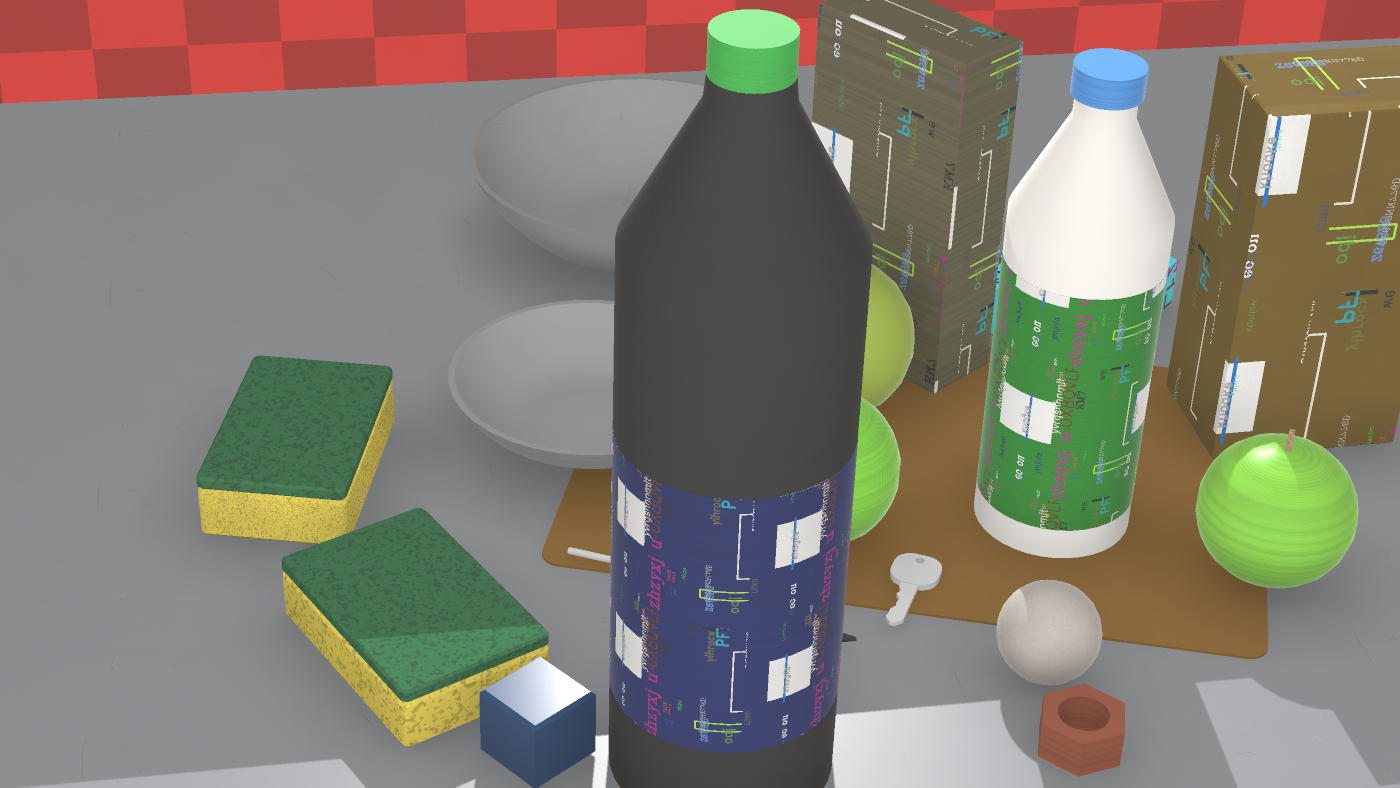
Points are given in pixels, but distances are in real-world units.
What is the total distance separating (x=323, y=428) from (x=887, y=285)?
0.266 m

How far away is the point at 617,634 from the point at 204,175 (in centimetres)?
54.1

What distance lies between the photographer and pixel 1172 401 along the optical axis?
118.3 centimetres

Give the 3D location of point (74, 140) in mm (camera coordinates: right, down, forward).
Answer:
(-351, -142, 1376)

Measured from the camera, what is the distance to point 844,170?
3.830ft

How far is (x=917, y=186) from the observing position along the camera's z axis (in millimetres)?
1136

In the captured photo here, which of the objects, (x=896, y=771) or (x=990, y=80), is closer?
(x=896, y=771)

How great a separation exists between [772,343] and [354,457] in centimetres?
31.9

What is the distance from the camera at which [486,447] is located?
1.135 m

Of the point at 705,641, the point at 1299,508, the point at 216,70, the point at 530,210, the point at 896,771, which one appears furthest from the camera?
the point at 216,70

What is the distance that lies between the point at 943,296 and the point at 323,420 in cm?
29.4

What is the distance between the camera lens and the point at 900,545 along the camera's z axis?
3.542 feet

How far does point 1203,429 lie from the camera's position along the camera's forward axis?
3.774 ft

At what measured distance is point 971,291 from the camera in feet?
3.830

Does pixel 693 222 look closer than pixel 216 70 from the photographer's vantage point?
Yes

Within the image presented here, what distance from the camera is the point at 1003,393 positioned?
104.9cm

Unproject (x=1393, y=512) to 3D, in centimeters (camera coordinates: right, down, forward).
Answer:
(31.5, 5.4, 111.4)
